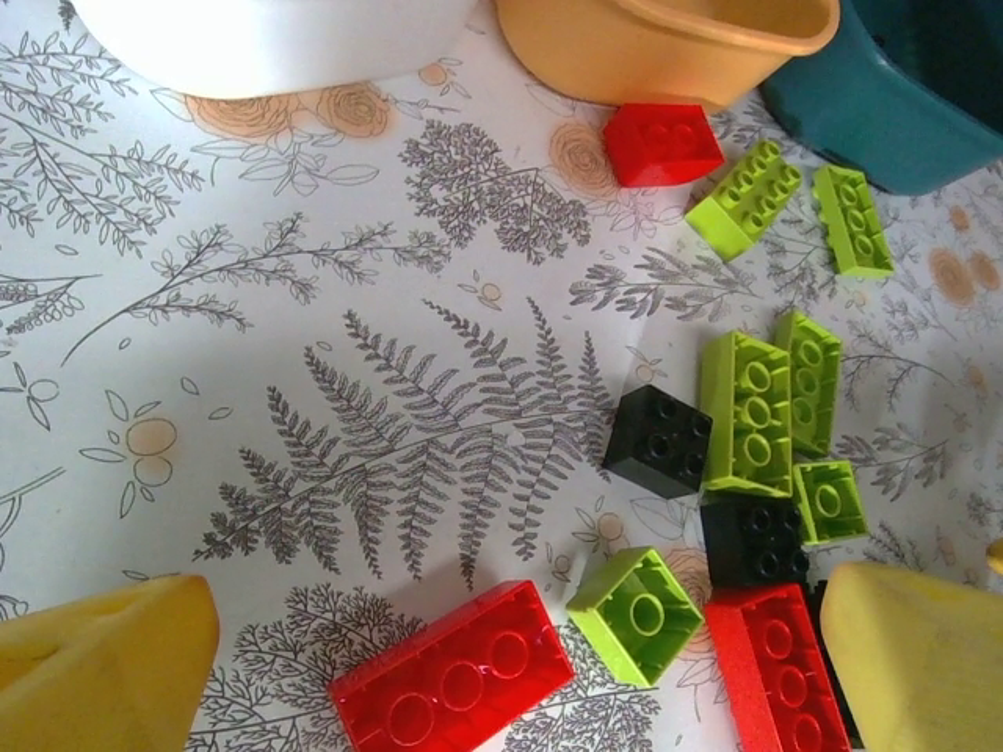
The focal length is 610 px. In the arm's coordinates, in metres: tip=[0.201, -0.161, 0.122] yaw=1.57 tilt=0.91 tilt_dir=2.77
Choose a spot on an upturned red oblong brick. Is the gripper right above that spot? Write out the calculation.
Upturned red oblong brick: pixel (455, 666)
Going straight down, the gripper lands at: (368, 609)
Gap right in the image ≈ 0.021 m
Gap up in the image ≈ -0.016 m
Image right, in the arm's axes = (cos(yaw), sin(yaw)) = (cos(1.57), sin(1.57)) = (0.001, 1.000)
Image up, in the arm's axes = (-sin(yaw), cos(yaw)) = (-1.000, 0.001)
Move = gap right × image right + gap up × image up = 0.021 × (0.001, 1.000) + (-0.016) × (-1.000, 0.001) = (0.016, 0.021) m
Goal = tip + move = (0.201, -0.161) + (0.016, 0.021) = (0.217, -0.140) m
Distance to move = √(0.016² + 0.021²) = 0.026 m
Lined up (within 0.02 m)? 0.026 ≥ 0.02, so no
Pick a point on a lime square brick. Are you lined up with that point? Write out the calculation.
Lime square brick: pixel (640, 614)
Going straight down, the gripper lands at: (368, 609)
Gap right in the image ≈ 0.088 m
Gap up in the image ≈ -0.002 m
Image right, in the arm's axes = (cos(yaw), sin(yaw)) = (cos(1.57), sin(1.57)) = (0.001, 1.000)
Image up, in the arm's axes = (-sin(yaw), cos(yaw)) = (-1.000, 0.001)
Move = gap right × image right + gap up × image up = 0.088 × (0.001, 1.000) + (-0.002) × (-1.000, 0.001) = (0.002, 0.088) m
Goal = tip + move = (0.201, -0.161) + (0.002, 0.088) = (0.203, -0.073) m
Distance to move = √(0.002² + 0.088²) = 0.088 m
Lined up (within 0.02 m)? 0.088 ≥ 0.02, so no
